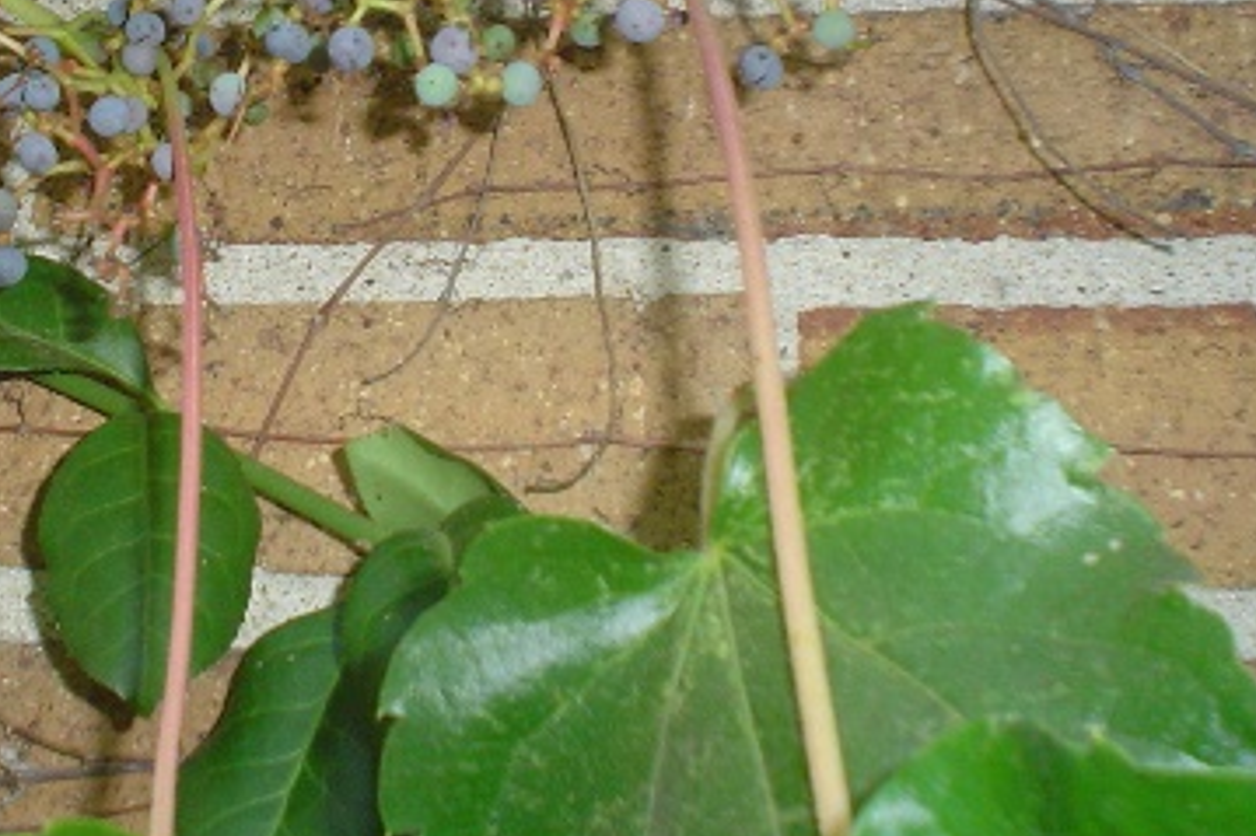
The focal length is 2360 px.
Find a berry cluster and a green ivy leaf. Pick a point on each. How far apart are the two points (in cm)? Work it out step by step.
Berry cluster: pixel (110, 78), depth ≈ 44.0 cm
Green ivy leaf: pixel (138, 550), depth ≈ 45.9 cm
Gap across the image ≈ 9.2 cm
Depth gap = 45.9 - 44.0 = 1.9 cm
Distance = sqrt(gap across the image^2 + depth gap^2) = sqrt(9.2^2 + 1.9^2) = 9.4 cm
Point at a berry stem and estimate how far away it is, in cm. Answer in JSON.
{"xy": [778, 452], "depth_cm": 37.0}
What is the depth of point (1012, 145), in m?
0.463
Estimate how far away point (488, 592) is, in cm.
38.0
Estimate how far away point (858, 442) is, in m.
0.378
